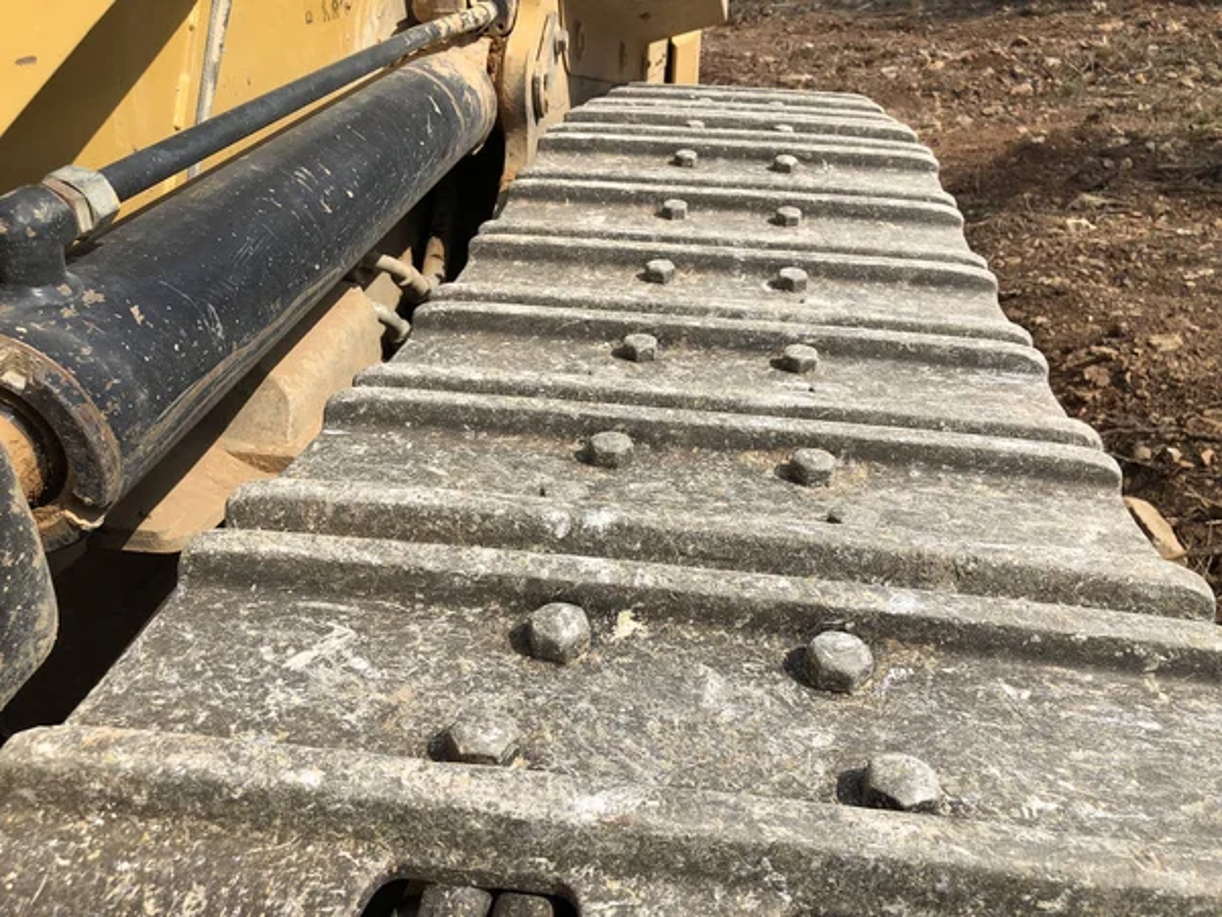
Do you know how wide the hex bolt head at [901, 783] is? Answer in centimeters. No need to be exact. Close to 3 centimeters.
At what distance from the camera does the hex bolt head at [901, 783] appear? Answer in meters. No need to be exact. The camera is 0.73 meters from the hex bolt head at [901, 783].
